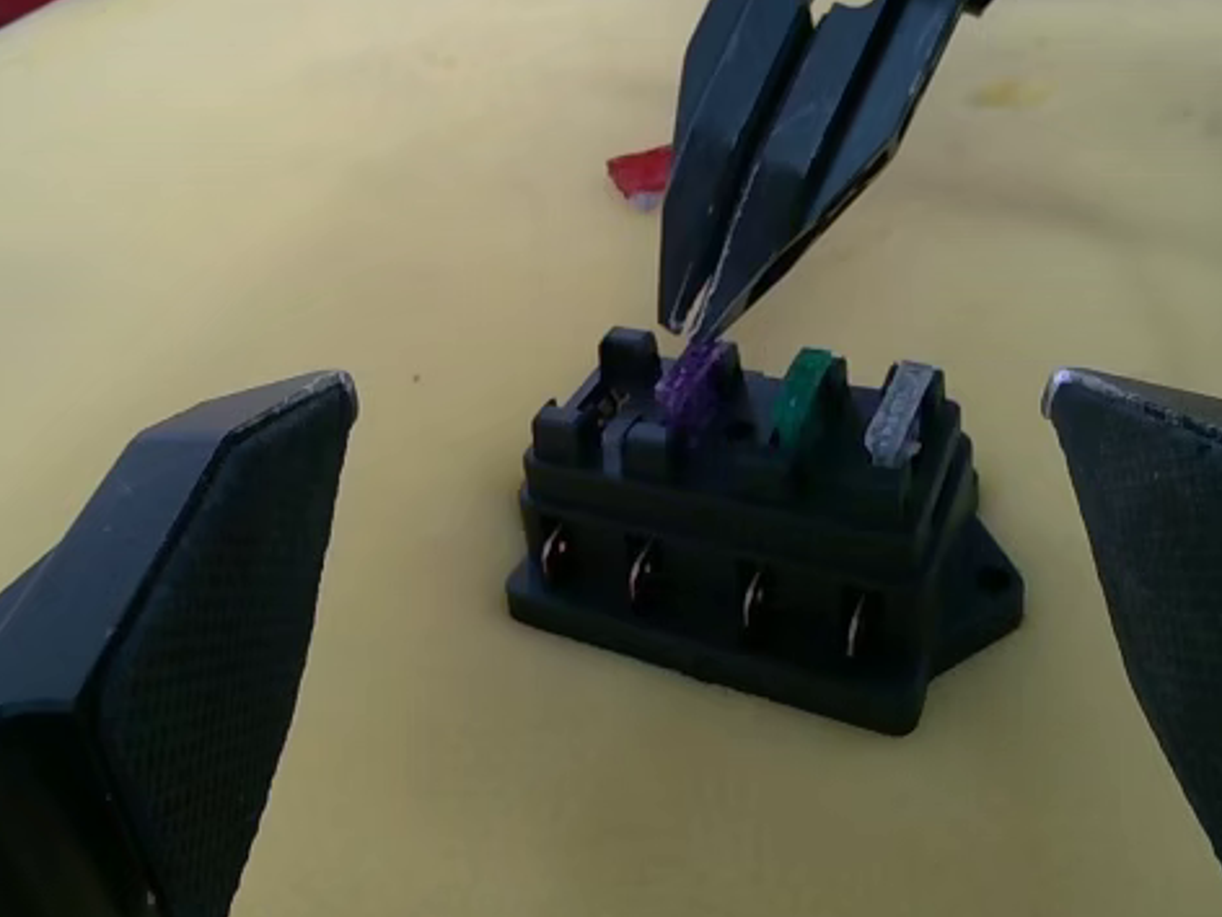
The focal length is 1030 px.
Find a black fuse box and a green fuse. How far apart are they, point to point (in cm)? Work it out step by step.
Black fuse box: at (790, 550), depth: about 13.9 cm
Green fuse: at (796, 420), depth: about 14.1 cm
Difference in the image plane: about 1.7 cm
Depth difference = 14.1 - 13.9 = 0.2 cm
Straight-line distance = sqrt(difference in the image plane^2 + depth difference^2) = sqrt(1.7^2 + 0.2^2) = 1.7 cm
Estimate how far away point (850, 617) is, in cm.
14.0
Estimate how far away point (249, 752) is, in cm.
7.4
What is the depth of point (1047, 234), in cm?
22.2
